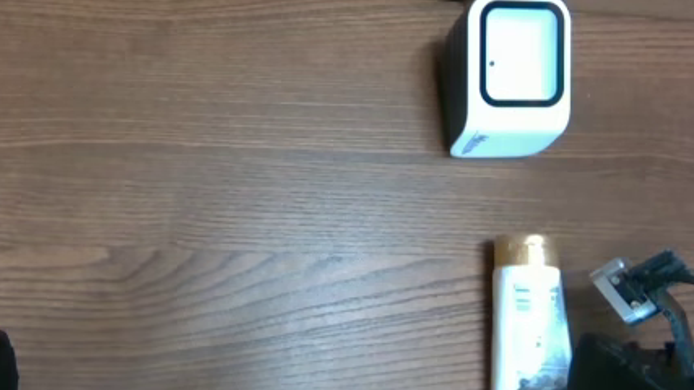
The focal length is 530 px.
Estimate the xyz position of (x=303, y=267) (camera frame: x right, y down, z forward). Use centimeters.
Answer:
(-3.7, 5.9, 43.2)

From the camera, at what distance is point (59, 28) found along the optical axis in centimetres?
43.6

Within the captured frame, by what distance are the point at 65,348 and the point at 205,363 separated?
0.345 feet

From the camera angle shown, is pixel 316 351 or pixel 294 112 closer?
pixel 316 351

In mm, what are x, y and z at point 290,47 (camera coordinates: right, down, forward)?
(-54, -136, 480)

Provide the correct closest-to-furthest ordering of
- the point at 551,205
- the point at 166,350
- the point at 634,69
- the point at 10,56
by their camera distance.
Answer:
1. the point at 166,350
2. the point at 10,56
3. the point at 551,205
4. the point at 634,69

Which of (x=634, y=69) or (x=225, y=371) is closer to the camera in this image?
(x=225, y=371)

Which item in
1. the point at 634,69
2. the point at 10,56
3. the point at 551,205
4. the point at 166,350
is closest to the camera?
the point at 166,350

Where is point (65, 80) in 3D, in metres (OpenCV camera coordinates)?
(-0.243, -0.099, 0.427)

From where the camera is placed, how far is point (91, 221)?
403 millimetres

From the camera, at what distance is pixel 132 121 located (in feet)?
1.41

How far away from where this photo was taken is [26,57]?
42.4 cm

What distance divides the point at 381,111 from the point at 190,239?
0.668 ft

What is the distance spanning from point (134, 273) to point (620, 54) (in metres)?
0.51

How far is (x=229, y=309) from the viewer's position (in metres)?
0.41

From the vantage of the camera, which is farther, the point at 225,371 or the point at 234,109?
the point at 234,109

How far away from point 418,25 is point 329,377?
33.3cm

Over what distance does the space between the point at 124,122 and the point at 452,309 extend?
317mm

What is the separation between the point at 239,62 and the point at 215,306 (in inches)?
8.46

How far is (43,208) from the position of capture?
39.7cm

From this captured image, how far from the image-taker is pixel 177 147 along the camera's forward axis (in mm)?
434

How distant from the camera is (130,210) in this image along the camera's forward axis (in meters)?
0.41

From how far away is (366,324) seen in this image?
43.3 cm
